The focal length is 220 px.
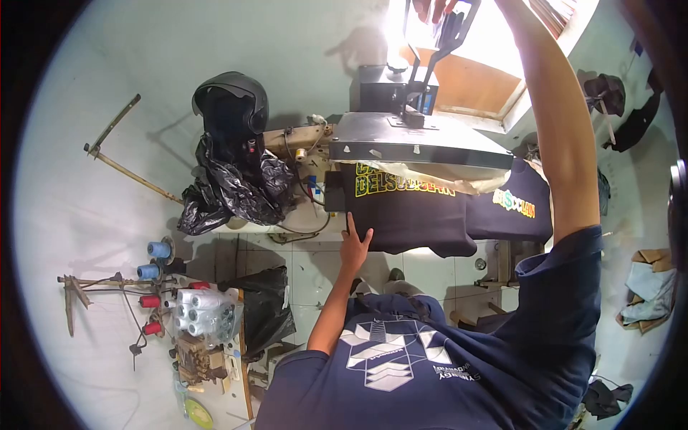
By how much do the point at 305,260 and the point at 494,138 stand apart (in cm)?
147.0

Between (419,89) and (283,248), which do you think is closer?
(419,89)

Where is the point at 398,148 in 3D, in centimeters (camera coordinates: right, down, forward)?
(8.3, -11.7, 37.0)

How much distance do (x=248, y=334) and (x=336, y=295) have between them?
0.688 m

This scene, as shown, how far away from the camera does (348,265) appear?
0.589 m

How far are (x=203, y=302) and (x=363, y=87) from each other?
927 millimetres

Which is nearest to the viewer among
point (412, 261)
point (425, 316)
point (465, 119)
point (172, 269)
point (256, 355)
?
point (425, 316)

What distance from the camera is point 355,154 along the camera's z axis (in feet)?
1.241

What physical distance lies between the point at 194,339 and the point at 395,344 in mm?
821

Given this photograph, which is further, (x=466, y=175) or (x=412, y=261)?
(x=412, y=261)

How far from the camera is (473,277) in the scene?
149.8cm

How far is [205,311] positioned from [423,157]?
81.4 centimetres

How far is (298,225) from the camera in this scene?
0.849m

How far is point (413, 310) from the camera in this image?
50.6 centimetres

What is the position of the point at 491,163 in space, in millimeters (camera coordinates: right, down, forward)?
(284, -105, 370)

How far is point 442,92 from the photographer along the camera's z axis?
987 mm

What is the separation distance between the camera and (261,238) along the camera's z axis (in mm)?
1659

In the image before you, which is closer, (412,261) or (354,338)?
(354,338)

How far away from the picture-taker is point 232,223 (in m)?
0.681

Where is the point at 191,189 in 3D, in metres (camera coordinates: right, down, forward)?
(-0.545, -0.089, 0.604)

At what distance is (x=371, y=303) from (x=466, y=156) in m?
0.442

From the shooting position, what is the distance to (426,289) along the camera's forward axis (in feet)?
4.961

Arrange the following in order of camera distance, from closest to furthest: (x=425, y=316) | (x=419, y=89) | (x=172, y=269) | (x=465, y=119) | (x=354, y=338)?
1. (x=354, y=338)
2. (x=419, y=89)
3. (x=425, y=316)
4. (x=172, y=269)
5. (x=465, y=119)
